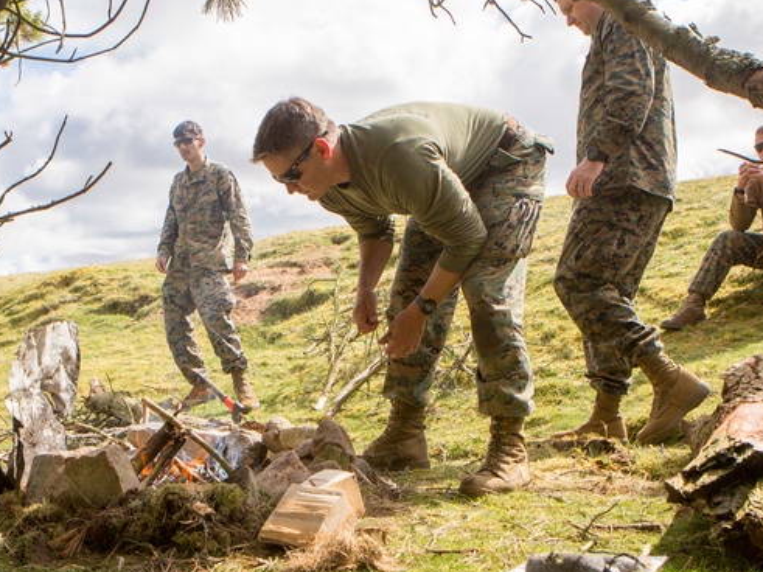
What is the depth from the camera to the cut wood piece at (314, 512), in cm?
347.3
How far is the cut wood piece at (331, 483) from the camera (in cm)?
375.4
